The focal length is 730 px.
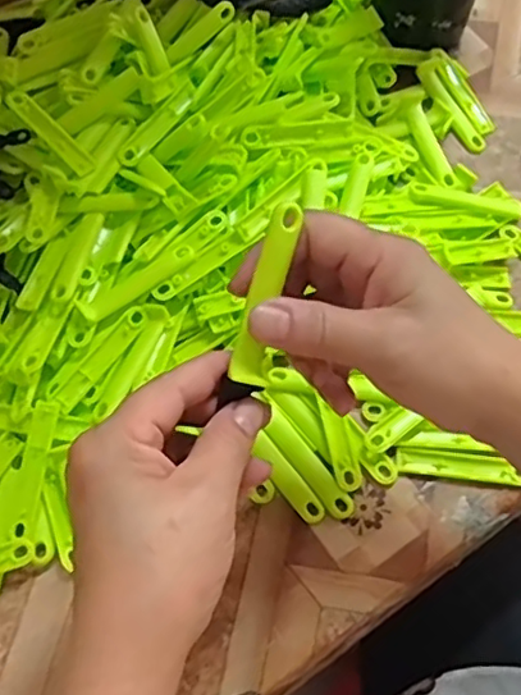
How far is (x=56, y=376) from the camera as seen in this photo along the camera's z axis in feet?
1.361

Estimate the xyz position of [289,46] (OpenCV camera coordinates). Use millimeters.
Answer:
(20, -207, 503)

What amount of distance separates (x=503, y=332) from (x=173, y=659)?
17.8cm

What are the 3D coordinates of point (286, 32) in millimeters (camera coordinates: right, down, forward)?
(17, -215, 501)

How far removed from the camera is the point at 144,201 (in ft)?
1.460

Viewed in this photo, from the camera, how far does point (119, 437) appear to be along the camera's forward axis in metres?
0.264

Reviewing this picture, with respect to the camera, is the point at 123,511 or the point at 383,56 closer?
the point at 123,511

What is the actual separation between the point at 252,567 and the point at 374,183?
25.7cm

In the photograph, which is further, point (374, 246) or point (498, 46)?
point (498, 46)

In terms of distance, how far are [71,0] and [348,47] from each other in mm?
195

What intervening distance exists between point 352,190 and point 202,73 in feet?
0.427

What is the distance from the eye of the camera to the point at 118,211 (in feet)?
1.462

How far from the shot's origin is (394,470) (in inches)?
16.36

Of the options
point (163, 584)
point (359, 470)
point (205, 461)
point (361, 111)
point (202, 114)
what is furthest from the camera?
point (361, 111)

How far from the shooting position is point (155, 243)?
440mm

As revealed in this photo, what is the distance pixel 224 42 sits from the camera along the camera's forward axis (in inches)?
19.73

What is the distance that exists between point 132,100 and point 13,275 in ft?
0.462

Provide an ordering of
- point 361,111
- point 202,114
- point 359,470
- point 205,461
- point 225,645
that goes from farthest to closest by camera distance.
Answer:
1. point 361,111
2. point 202,114
3. point 359,470
4. point 225,645
5. point 205,461

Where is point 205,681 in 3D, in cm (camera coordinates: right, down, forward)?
(-2.8, 16.8, 36.7)

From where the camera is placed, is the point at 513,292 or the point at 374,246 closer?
the point at 374,246

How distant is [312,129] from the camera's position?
47.6 cm

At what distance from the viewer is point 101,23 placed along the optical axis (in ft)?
1.542

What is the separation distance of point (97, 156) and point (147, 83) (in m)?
0.055
